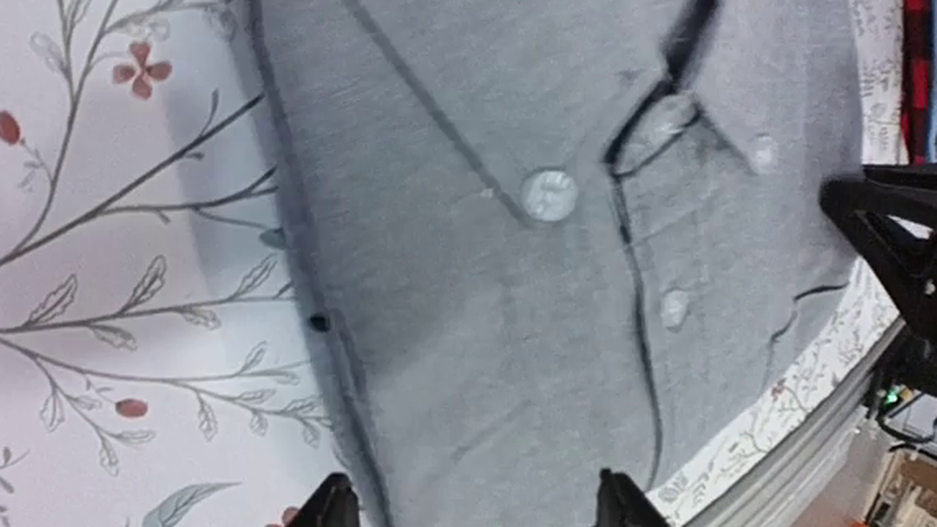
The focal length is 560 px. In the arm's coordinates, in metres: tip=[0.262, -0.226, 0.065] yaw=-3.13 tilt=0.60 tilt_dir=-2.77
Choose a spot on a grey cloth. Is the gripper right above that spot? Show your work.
Grey cloth: at (460, 41)
Going straight down, the gripper lands at: (384, 397)
Gap right in the image ≈ 0.021 m
Gap up in the image ≈ 0.081 m
Image right, in the arm's axes = (cos(yaw), sin(yaw)) = (cos(-3.13), sin(-3.13)) = (-1.000, -0.012)
Image up, in the arm's axes = (-sin(yaw), cos(yaw)) = (0.012, -1.000)
Move = gap right * image right + gap up * image up = 0.021 * (-1.000, -0.012) + 0.081 * (0.012, -1.000) = (-0.020, -0.081) m
Goal = tip + move = (0.262, -0.226) + (-0.020, -0.081) = (0.242, -0.307) m
Distance to move = sqrt((-0.020)^2 + (-0.081)^2) = 0.083 m
Lined up (within 0.02 m)? 0.083 >= 0.02, so no
